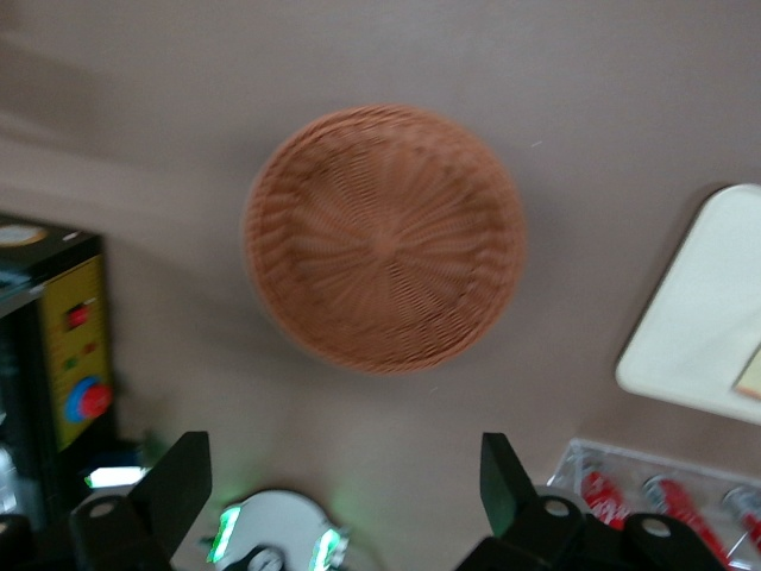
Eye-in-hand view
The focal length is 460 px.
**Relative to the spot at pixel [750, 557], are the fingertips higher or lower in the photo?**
higher

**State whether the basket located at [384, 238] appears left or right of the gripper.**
right

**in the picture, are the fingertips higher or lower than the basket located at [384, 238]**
lower

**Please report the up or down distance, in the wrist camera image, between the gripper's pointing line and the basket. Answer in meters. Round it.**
up by 0.05 m

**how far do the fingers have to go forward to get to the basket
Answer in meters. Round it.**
~0.37 m

